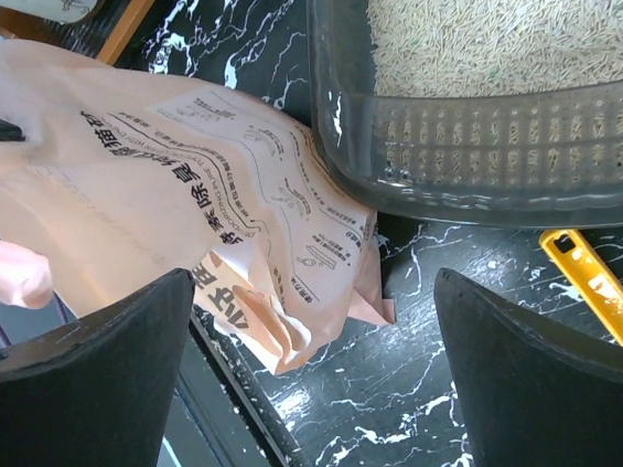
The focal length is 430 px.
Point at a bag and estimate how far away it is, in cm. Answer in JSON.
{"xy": [143, 174], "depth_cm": 19.1}
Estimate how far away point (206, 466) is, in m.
0.478
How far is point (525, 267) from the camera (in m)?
0.314
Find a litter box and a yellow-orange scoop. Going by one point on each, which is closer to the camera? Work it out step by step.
Litter box: at (572, 158), depth: about 22.3 cm
Yellow-orange scoop: at (567, 247), depth: about 29.1 cm
Comparison: 22.3 < 29.1
Closer to the camera: litter box
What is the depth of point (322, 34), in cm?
26.6
